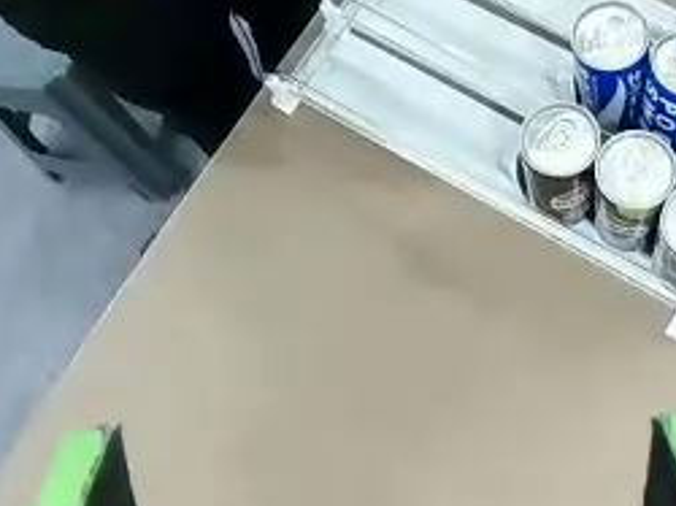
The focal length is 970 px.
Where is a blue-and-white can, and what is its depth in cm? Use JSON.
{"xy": [612, 33], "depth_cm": 61.0}
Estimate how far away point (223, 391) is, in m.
0.717
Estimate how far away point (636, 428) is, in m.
0.652
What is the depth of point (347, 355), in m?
0.709
